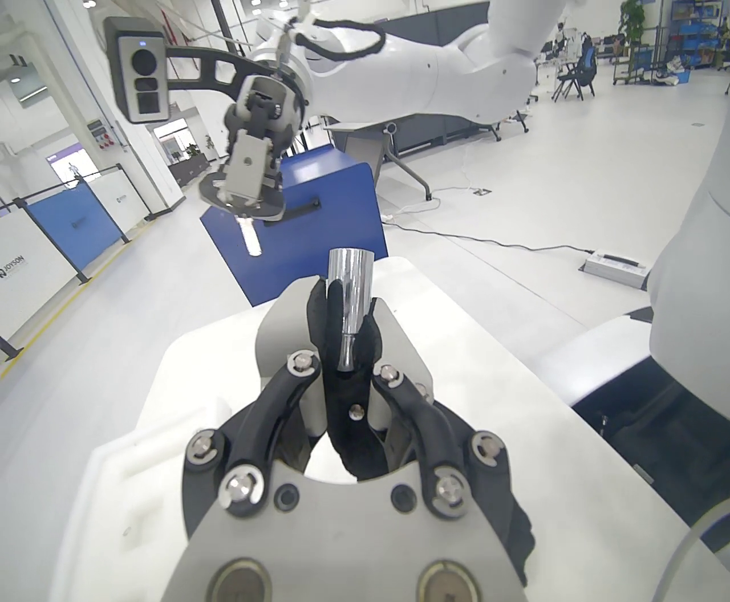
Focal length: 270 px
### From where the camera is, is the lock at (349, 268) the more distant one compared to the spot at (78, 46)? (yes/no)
No.

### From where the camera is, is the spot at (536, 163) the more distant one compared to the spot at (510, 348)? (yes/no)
Yes.

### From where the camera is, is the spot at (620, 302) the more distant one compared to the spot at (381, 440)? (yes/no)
Yes.

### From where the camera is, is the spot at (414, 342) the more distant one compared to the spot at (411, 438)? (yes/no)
Yes.

